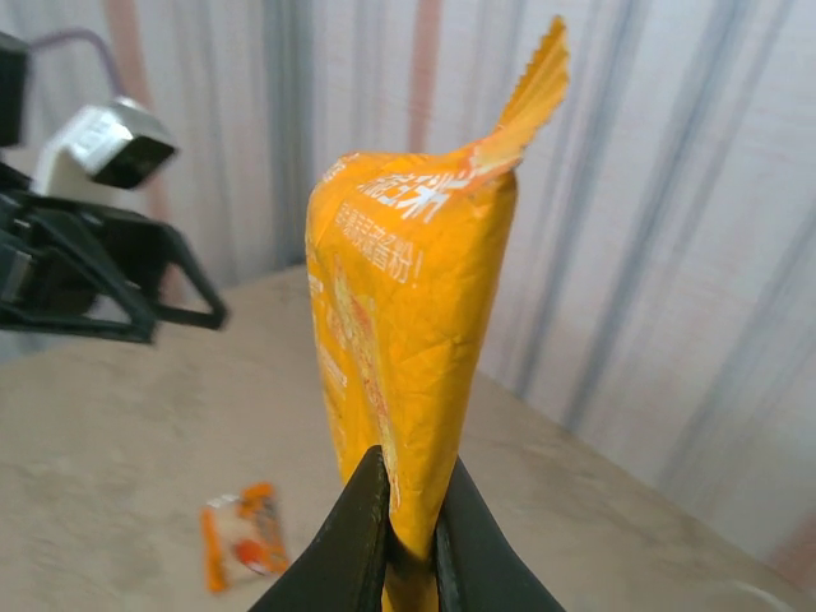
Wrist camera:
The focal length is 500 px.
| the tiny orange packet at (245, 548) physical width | 7.5 centimetres |
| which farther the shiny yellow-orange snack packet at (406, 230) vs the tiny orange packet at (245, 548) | the tiny orange packet |
